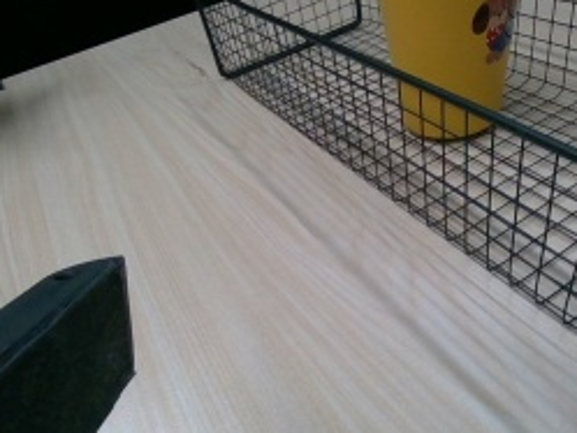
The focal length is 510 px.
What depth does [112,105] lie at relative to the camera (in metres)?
0.452

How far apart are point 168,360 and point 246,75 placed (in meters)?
0.289

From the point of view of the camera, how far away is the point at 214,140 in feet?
1.187

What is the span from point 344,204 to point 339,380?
0.356ft

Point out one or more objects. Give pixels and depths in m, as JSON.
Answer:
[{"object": "cup", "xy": [448, 38], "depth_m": 0.250}]

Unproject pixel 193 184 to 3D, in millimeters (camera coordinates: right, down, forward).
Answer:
(-59, -20, 322)

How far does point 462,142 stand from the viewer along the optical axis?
29.5 centimetres

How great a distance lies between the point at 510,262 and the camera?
0.679 feet

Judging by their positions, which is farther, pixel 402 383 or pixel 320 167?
pixel 320 167

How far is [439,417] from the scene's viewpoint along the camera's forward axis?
169 millimetres

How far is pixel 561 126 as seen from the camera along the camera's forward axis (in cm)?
28.1

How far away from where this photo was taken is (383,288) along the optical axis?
22.0 cm

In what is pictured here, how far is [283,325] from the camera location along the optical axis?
0.217 meters

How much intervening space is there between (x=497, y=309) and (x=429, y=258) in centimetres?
4.0

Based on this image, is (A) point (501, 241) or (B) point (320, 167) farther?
(B) point (320, 167)

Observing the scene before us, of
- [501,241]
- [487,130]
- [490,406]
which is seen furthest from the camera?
[487,130]

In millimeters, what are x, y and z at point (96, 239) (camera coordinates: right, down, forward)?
(-110, 14, 298)

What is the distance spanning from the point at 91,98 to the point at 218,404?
36.7 centimetres
